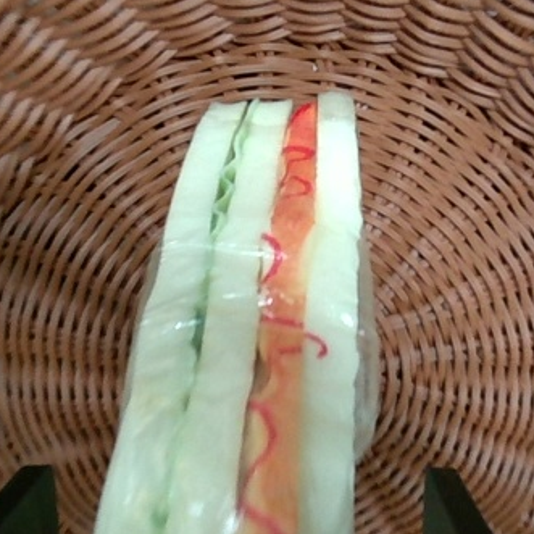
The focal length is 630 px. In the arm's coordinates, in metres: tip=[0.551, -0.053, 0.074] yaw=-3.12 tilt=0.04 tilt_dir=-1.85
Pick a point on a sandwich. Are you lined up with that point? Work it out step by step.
Sandwich: pixel (257, 368)
Going straight down, the gripper lands at: (245, 478)
Offset right in the image ≈ 0.006 m
Offset up in the image ≈ 0.036 m
Image right, in the arm's axes = (cos(yaw), sin(yaw)) = (cos(-3.12), sin(-3.12)) = (-1.000, -0.022)
Image up, in the arm's axes = (-sin(yaw), cos(yaw)) = (0.022, -1.000)
Move = offset right * image right + offset up * image up = 0.006 * (-1.000, -0.022) + 0.036 * (0.022, -1.000) = (-0.005, -0.036) m
Goal = tip + move = (0.551, -0.053) + (-0.005, -0.036) = (0.546, -0.089) m
Length of the move = sqrt((-0.005)^2 + (-0.036)^2) = 0.036 m
Lined up (within 0.02 m)? 0.036 >= 0.02, so no
